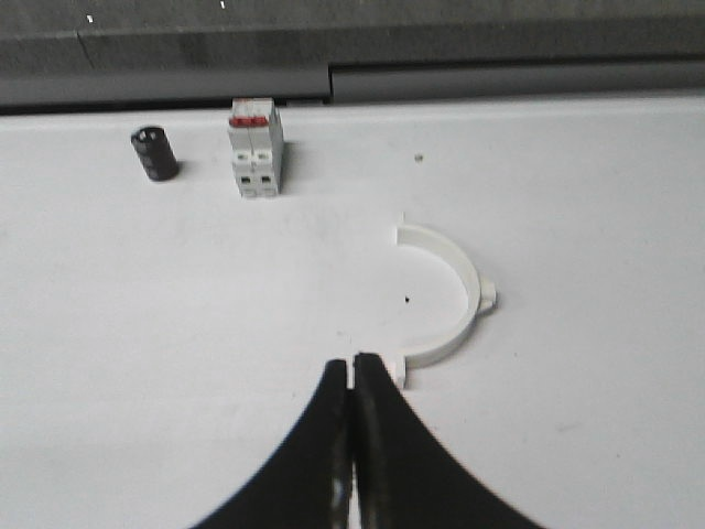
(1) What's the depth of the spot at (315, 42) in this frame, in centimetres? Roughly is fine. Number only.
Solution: 51
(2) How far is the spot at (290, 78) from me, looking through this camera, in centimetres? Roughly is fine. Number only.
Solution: 56
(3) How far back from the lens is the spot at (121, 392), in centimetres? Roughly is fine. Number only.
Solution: 38
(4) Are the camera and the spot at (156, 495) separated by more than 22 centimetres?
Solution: yes
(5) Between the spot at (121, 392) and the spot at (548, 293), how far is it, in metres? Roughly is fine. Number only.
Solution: 0.32
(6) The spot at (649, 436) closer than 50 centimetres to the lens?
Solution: yes
